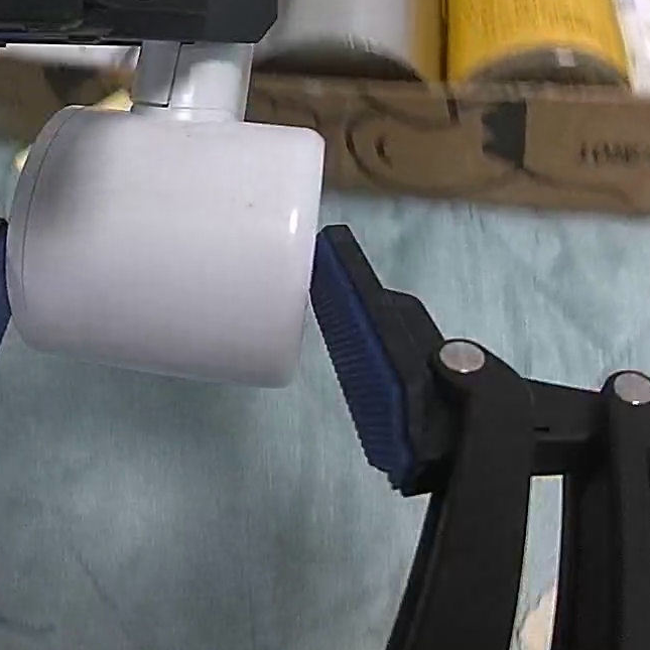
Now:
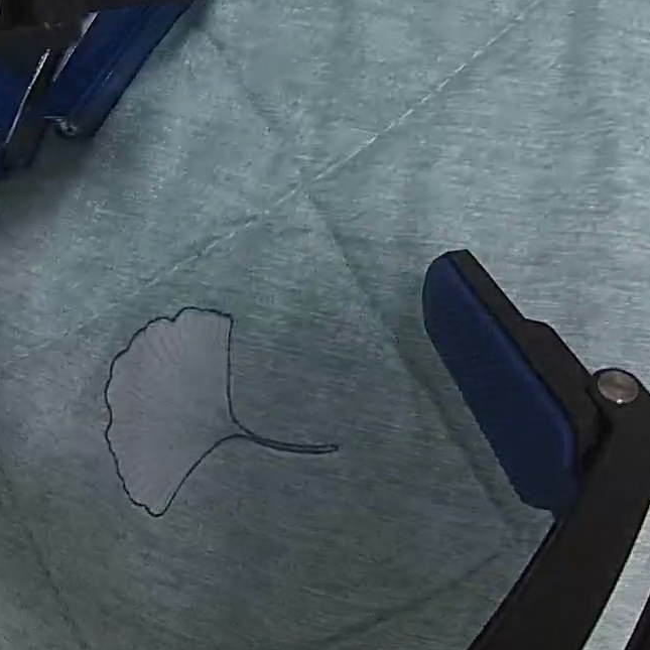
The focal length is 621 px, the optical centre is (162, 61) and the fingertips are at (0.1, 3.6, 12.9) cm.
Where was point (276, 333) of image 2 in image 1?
[20, 565]
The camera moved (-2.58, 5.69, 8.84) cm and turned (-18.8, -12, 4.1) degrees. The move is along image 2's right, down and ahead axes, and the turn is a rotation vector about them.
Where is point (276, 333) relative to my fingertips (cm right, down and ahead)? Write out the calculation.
Match in image 1: (20, 565)
Lens distortion: too large to triangulate
Depth ≈ 13.0 cm
Right of the camera ≈ 2.6 cm
Down from the camera ≈ 6.2 cm
Offset = (right, down, depth) - fingertips = (2.6, 6.2, 13.0) - (0.1, 3.6, 12.9) = (2.5, 2.6, 0.1) cm
Between the fingers? no
